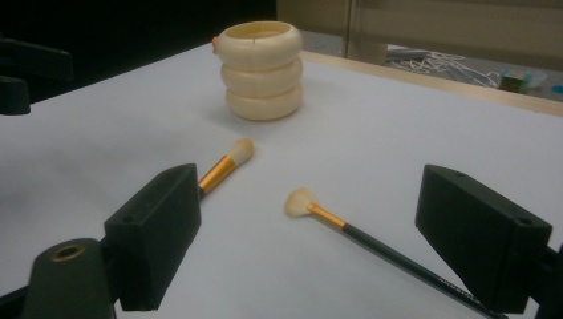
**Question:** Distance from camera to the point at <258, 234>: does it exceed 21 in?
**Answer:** No

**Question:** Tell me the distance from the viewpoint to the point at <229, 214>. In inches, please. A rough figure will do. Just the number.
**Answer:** 10

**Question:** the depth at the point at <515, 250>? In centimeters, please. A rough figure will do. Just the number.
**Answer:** 6

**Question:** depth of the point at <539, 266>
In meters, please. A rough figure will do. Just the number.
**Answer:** 0.06

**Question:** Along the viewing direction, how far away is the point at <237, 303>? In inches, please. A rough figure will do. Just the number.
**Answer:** 7

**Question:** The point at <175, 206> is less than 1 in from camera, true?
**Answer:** No

